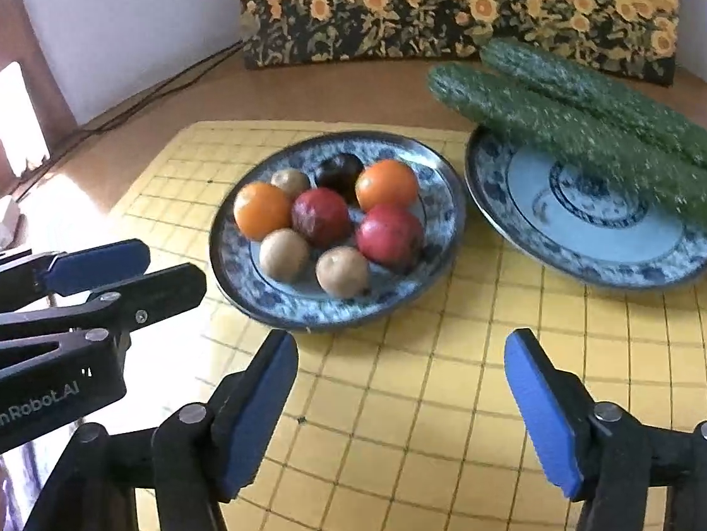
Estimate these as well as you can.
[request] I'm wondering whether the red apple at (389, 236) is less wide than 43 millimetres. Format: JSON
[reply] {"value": true}
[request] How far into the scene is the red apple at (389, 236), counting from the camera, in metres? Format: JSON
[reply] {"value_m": 0.175}
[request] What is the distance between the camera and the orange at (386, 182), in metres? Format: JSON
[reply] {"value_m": 0.197}
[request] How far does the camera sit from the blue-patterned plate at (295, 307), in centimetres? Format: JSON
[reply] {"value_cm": 17.8}
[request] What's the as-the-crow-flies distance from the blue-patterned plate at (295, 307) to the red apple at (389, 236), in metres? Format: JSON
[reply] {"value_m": 0.057}
